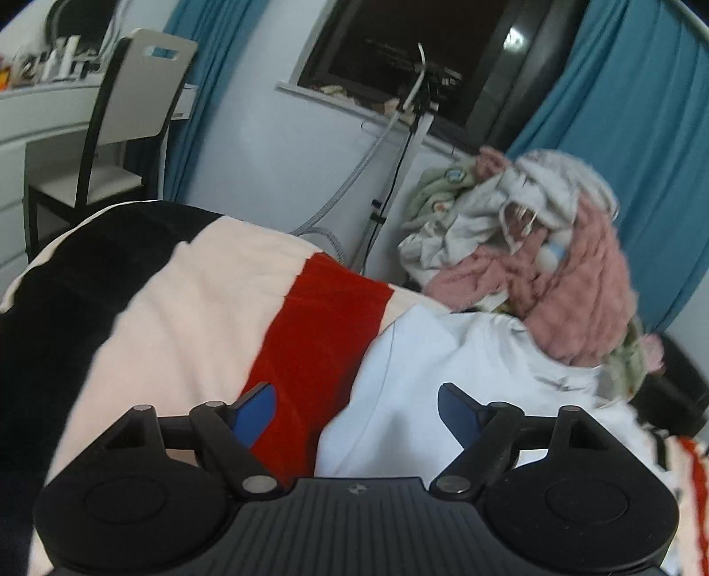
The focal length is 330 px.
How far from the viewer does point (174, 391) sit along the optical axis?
0.548 ft

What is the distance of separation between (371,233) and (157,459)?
118.8 cm

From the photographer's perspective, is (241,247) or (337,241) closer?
(241,247)

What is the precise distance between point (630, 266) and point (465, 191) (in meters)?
1.039

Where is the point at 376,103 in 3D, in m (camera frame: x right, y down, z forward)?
(0.078, -0.939, 1.284)

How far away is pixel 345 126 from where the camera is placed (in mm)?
1256

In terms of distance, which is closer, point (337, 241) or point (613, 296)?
point (613, 296)

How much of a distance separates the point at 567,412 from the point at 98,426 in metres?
0.203

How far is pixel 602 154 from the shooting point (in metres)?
1.035

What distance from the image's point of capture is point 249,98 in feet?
4.114

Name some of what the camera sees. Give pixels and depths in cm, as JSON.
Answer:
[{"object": "chair", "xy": [129, 110], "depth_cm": 67.0}]

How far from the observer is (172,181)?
1.367m

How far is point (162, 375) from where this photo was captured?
0.168 m

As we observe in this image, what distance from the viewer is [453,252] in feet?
3.082

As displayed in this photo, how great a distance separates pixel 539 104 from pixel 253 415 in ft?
5.478

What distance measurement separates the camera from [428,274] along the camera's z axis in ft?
3.175

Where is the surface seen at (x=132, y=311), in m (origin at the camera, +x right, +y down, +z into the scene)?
(-0.151, 0.001, 0.182)

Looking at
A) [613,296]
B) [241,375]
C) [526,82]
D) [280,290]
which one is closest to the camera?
[241,375]
